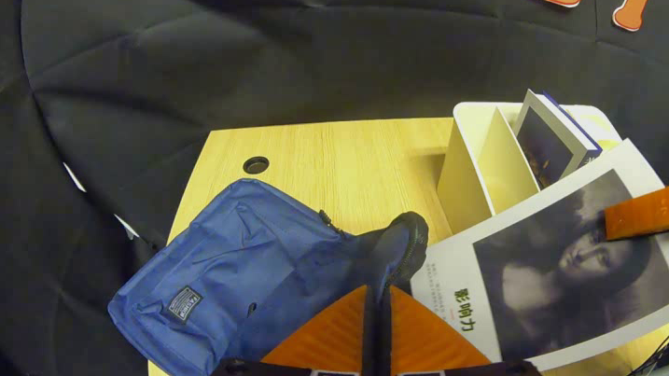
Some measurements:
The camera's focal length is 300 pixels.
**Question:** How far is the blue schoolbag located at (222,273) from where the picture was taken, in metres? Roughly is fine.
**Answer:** roughly 0.34 metres

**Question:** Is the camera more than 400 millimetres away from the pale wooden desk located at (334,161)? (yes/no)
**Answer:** yes

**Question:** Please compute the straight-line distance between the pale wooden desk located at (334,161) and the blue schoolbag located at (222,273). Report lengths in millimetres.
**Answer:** roughly 356 millimetres

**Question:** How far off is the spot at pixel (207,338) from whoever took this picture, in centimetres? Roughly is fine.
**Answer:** roughly 27 centimetres

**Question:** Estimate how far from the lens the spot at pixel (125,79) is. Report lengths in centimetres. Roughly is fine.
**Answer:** roughly 47 centimetres

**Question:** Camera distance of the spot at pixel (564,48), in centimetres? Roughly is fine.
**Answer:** roughly 45 centimetres

